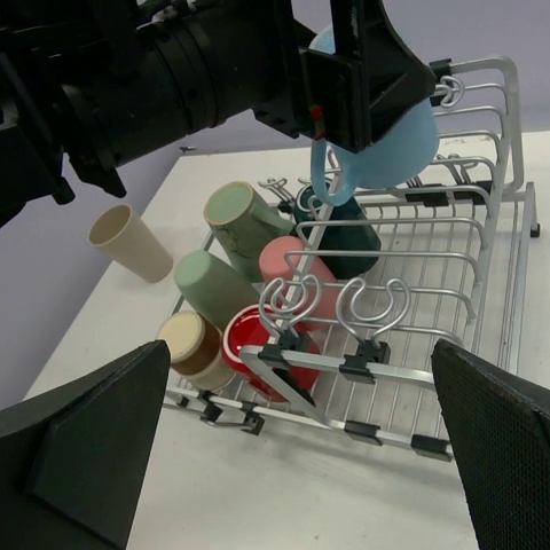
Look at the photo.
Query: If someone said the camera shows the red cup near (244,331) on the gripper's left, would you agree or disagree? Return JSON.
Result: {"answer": "agree"}
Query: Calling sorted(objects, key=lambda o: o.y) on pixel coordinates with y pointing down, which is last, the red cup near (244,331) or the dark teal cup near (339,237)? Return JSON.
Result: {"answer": "the red cup"}
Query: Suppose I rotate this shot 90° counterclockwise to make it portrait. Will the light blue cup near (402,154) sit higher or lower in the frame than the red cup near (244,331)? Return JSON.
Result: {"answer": "higher"}
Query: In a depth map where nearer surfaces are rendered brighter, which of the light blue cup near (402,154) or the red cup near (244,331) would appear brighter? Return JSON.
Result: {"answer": "the light blue cup"}
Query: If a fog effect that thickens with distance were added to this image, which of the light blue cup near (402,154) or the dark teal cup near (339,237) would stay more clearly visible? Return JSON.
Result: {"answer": "the light blue cup"}
